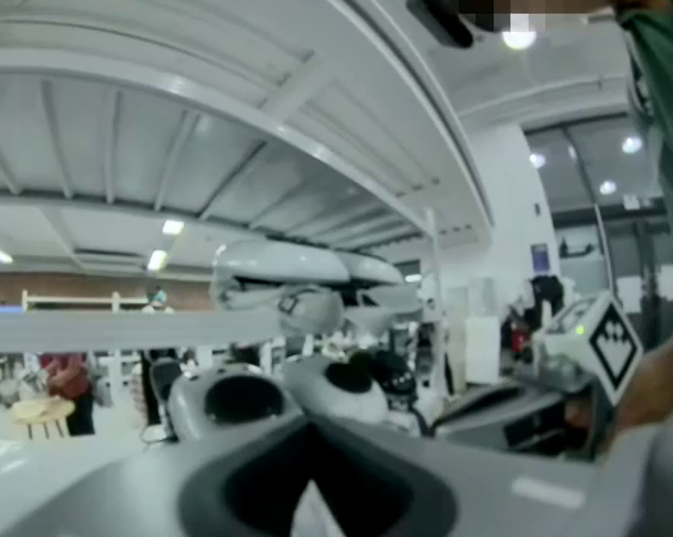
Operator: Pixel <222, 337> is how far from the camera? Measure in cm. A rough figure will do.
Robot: Estimated at 30 cm.
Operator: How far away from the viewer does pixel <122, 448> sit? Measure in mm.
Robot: About 361 mm.
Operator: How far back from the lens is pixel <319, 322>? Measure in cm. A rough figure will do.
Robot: Approximately 39 cm.
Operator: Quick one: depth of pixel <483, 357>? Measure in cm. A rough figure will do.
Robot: Pixel <483, 357> sits about 298 cm away.
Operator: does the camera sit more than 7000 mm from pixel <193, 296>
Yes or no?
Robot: No
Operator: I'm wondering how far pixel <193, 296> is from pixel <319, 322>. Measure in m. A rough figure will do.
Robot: The distance is about 5.21 m.
